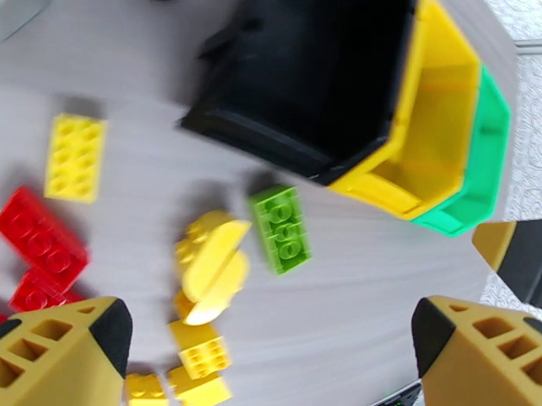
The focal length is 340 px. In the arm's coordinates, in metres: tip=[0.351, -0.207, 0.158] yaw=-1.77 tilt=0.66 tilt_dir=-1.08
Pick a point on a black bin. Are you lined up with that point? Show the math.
Black bin: at (314, 82)
Going straight down, the gripper lands at: (152, 220)
Gap right in the picture ≈ 0.130 m
Gap up in the picture ≈ 0.102 m
Picture right, in the arm's axes = (cos(yaw), sin(yaw)) = (cos(-1.77), sin(-1.77)) = (-0.198, -0.980)
Picture up, in the arm's axes = (-sin(yaw), cos(yaw)) = (0.980, -0.198)
Move = gap right × picture right + gap up × picture up = 0.130 × (-0.198, -0.980) + 0.102 × (0.980, -0.198) = (0.074, -0.148) m
New position = tip + move = (0.351, -0.207) + (0.074, -0.148) = (0.425, -0.355) m
Length of the move = √(0.074² + (-0.148)²) = 0.165 m
Lined up (within 0.02 m)? 0.165 ≥ 0.02, so no
